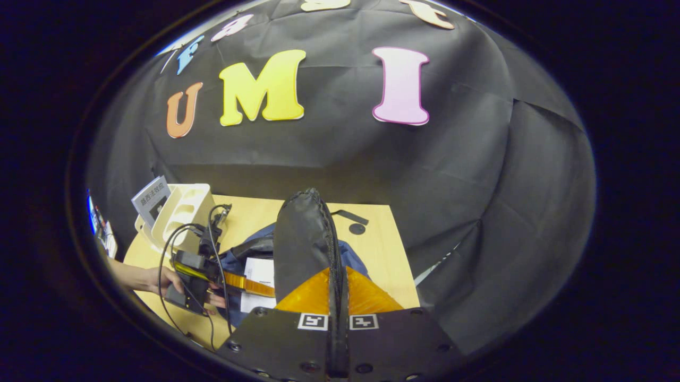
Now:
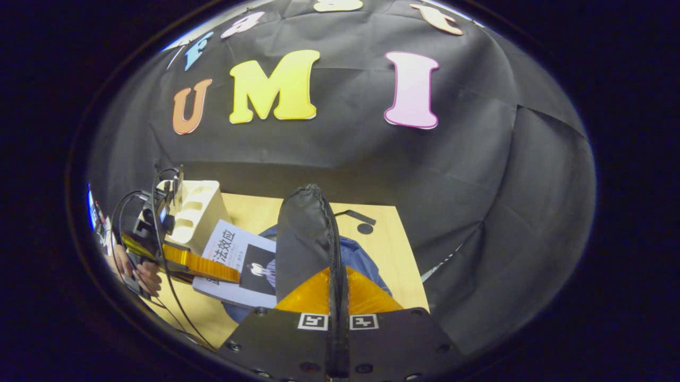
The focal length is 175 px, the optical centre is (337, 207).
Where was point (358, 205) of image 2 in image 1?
[351, 205]
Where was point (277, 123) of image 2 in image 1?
[266, 124]
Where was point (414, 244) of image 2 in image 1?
[408, 244]
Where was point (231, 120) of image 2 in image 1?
[222, 122]
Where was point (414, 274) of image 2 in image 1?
[406, 274]
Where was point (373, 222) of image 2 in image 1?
[365, 221]
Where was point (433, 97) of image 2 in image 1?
[423, 92]
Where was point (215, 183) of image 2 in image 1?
[206, 186]
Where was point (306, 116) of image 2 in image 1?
[294, 116]
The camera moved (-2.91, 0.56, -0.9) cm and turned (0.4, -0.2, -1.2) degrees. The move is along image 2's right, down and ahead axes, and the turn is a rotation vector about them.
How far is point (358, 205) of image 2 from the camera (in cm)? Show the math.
Match in image 1: (351, 205)
Lens distortion: small
Corrected for the turn = (351, 205) rotated by (-0.4, 0.2, 1.2) degrees = (352, 207)
Shift in x = 352 − 358 = -6 px, too small to triangulate
Estimated depth ≈ 71.6 cm
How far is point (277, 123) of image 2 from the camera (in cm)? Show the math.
Match in image 1: (266, 124)
Lens distortion: too large to triangulate
Estimated depth ≈ 52.5 cm
